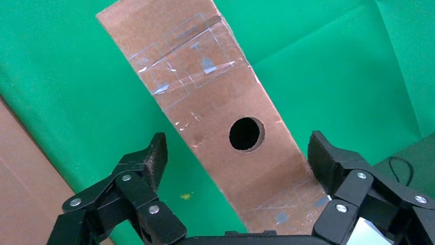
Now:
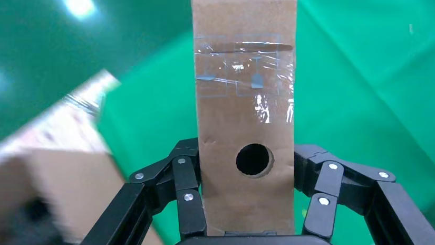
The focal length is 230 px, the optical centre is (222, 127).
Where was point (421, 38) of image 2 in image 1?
out of view
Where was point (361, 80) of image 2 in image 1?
out of view
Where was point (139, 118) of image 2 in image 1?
out of view
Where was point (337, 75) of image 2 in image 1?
out of view
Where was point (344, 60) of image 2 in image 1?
out of view
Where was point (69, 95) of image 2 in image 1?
out of view
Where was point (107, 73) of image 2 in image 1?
out of view
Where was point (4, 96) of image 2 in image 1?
out of view
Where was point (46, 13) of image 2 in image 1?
out of view
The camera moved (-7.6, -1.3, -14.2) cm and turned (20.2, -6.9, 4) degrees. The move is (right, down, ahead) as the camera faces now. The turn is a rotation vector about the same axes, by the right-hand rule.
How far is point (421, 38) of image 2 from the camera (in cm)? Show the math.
Same point in image 1: out of view, so can't triangulate
Depth ≈ 52.9 cm
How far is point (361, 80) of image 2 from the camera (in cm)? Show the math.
Same point in image 1: out of view, so can't triangulate
Depth ≈ 51.6 cm
